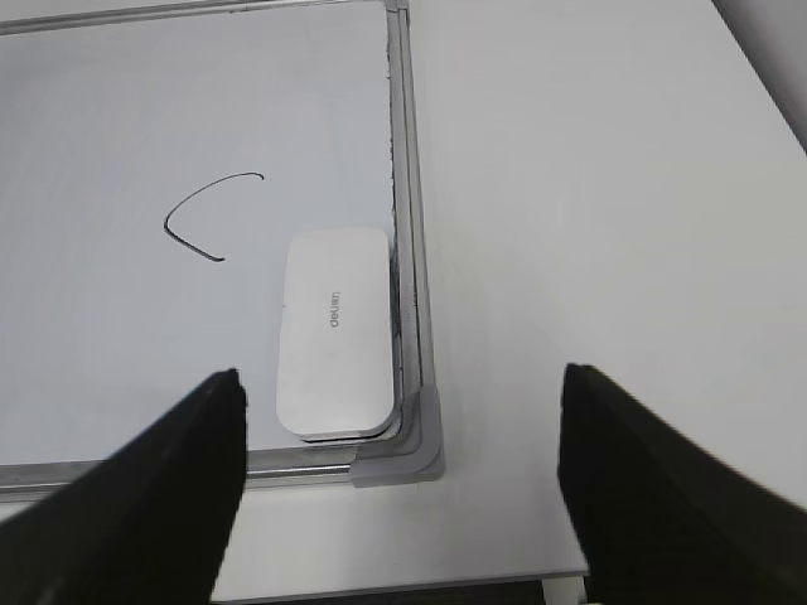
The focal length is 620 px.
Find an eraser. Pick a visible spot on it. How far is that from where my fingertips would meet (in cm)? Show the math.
Where the fingertips would meet: pixel (400, 409), depth ≈ 12.1 cm
Eraser: pixel (334, 329), depth ≈ 33.3 cm
Ahead = object depth - fingertip depth = 33.3 - 12.1 = 21.2 cm
Right of the fingertips ≈ -3.7 cm
Down from the fingertips ≈ 0.2 cm
Distance = √(ahead² + right² + down²) = √(21.2² + (-3.7)² + 0.2²) = 21.5 cm
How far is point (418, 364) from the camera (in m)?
0.35
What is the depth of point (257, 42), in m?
0.55
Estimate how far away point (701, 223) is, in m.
0.40
